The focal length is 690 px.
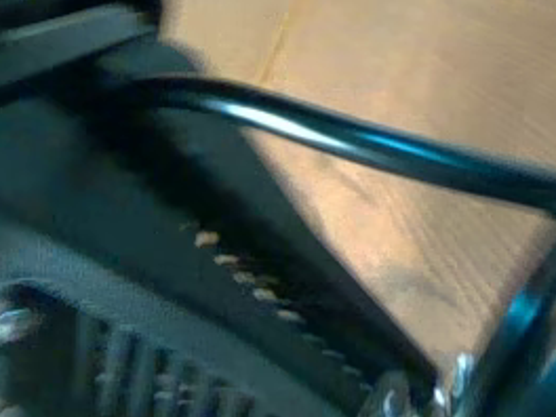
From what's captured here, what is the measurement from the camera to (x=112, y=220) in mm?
100

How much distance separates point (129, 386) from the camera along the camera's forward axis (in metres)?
0.099

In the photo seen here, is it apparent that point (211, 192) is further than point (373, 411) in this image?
Yes

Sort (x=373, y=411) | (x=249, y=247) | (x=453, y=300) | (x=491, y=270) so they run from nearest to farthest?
(x=373, y=411)
(x=249, y=247)
(x=491, y=270)
(x=453, y=300)

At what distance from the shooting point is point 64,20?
0.131 meters

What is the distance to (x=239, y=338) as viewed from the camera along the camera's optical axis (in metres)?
0.097

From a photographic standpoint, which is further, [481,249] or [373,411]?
[481,249]

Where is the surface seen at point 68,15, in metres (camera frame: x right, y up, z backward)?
(-0.037, 0.035, -0.133)

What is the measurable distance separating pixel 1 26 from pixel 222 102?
3.9 centimetres

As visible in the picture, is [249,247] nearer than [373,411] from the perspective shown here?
No

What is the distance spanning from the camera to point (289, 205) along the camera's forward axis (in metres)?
0.117

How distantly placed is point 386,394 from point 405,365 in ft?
0.063

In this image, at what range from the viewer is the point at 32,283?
0.093m

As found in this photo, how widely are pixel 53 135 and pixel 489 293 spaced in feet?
0.981

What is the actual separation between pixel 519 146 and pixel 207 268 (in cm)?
31.1

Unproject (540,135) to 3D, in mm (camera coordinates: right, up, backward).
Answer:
(145, 40, -359)

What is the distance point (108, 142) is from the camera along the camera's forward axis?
0.114 metres

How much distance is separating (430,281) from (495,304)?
0.070 metres

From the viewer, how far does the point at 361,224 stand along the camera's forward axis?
53.0 centimetres

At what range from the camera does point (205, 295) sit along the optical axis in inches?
3.91

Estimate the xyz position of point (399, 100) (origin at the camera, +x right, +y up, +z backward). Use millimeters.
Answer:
(98, 87, -540)

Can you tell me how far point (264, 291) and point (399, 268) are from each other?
358 millimetres

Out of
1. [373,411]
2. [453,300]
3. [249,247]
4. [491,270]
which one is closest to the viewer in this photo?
[373,411]
